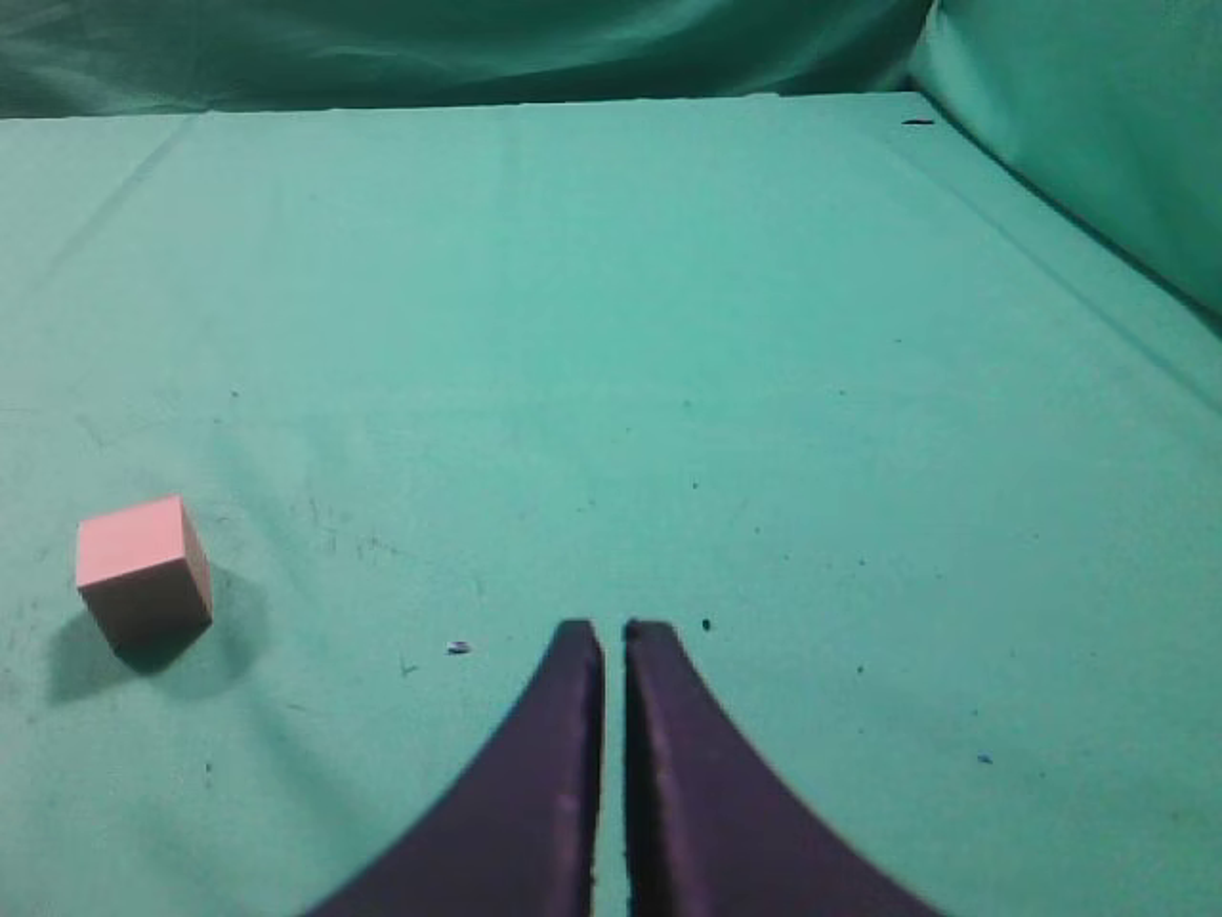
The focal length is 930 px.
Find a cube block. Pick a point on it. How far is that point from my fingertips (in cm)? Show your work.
Where the fingertips would meet: pixel (606, 620), depth ≈ 12.1 cm
Cube block: pixel (142, 564), depth ≈ 28.5 cm
Forward = object depth − fingertip depth = 28.5 − 12.1 = 16.4 cm
Right of the fingertips ≈ -14.2 cm
Down from the fingertips ≈ 1.7 cm
Straight-line distance = √(forward² + right² + down²) = √(16.4² + (-14.2)² + 1.7²) = 21.8 cm
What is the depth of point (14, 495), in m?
0.360
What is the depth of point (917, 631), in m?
0.300
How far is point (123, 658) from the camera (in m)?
0.296
